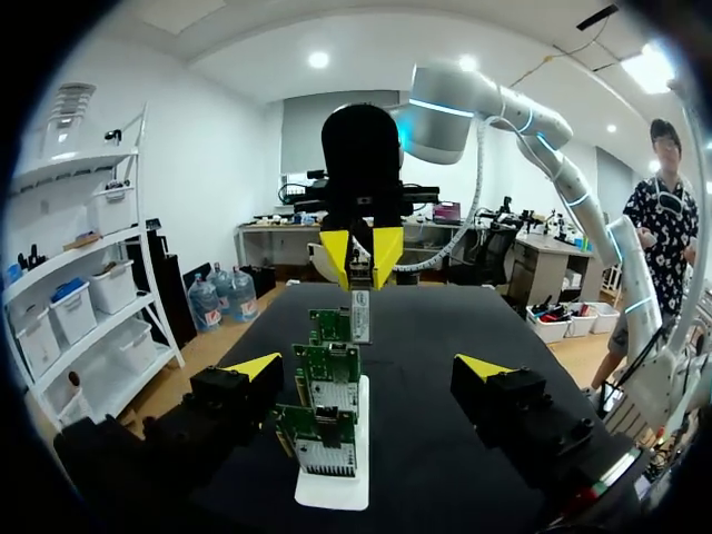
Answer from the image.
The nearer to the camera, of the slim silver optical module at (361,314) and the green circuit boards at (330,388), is the slim silver optical module.
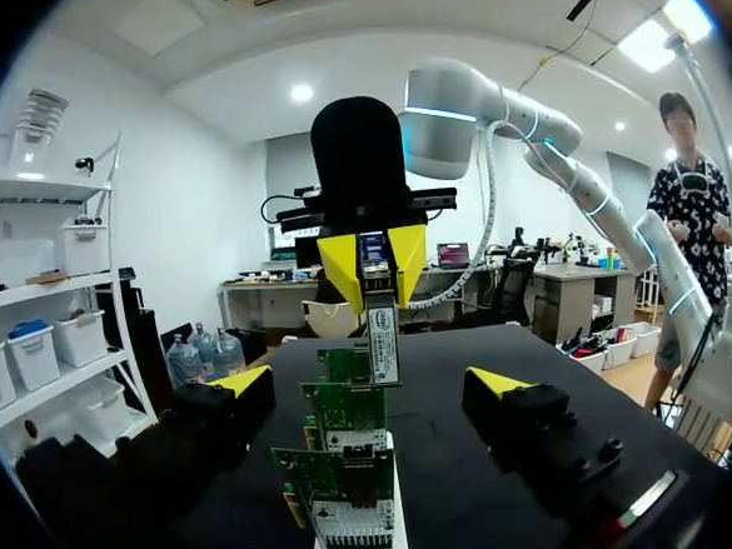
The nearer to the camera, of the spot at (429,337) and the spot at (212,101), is the spot at (429,337).
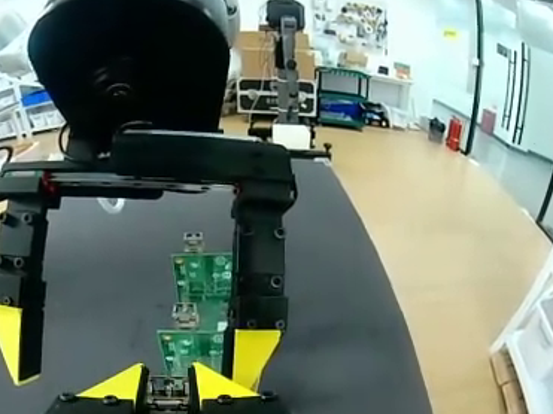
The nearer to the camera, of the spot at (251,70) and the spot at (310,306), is the spot at (310,306).
